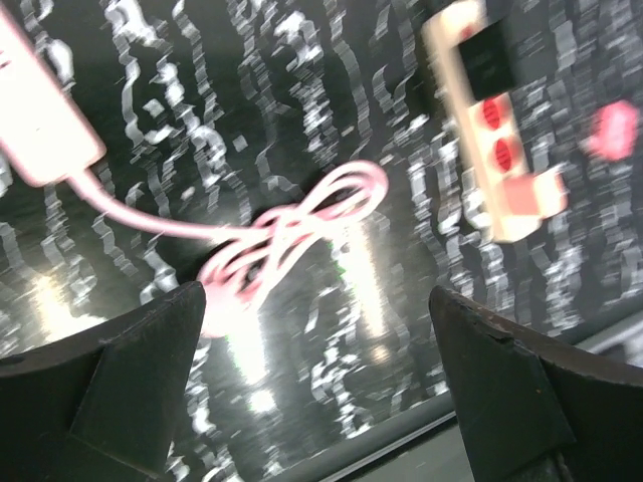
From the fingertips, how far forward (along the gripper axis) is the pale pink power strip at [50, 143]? It's 12.4 cm.
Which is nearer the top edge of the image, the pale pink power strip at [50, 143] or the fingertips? The pale pink power strip at [50, 143] is nearer the top of the image than the fingertips.
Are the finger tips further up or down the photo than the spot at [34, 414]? In the photo, the finger tips appear further up.
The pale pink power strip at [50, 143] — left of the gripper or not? yes
